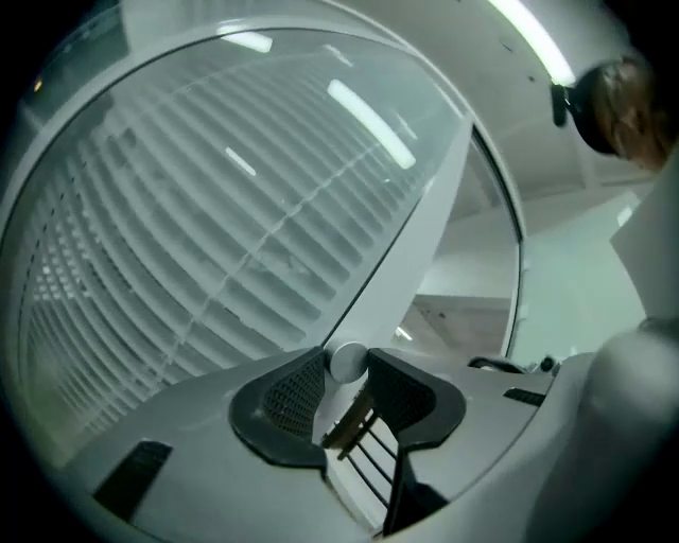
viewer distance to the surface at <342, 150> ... 0.5 ft
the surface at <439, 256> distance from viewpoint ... 6.6 ft
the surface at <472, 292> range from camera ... 4.4 ft
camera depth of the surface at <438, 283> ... 5.8 ft
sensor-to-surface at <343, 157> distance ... 0.5 ft
